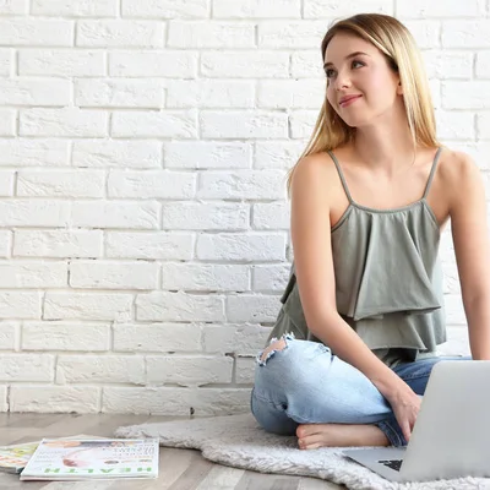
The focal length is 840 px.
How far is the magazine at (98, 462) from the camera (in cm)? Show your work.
Edge pixels: (28, 460), (159, 460)
Actual size ≈ 25.2 cm
Apparent size = 159 - 28 = 131 px
Depth = focal length · actual size / apparent size = 840 · 25.2 / 131 = 161.6 cm
